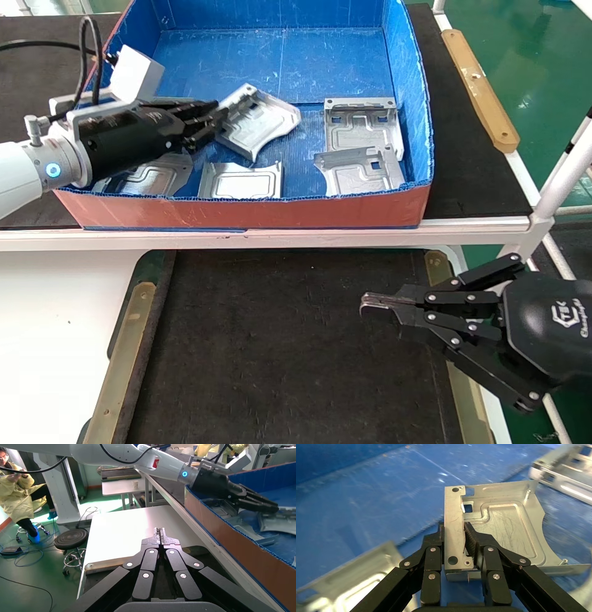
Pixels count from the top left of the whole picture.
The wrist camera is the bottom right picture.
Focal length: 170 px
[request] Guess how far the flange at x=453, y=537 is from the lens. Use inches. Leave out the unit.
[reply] 6.2
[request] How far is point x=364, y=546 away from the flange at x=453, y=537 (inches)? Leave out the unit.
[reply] 3.9
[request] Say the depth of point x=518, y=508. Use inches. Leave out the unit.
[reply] 8.0
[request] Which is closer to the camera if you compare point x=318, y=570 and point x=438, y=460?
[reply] point x=318, y=570
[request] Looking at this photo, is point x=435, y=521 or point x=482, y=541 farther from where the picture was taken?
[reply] point x=435, y=521
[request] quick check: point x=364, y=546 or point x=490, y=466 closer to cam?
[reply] point x=364, y=546
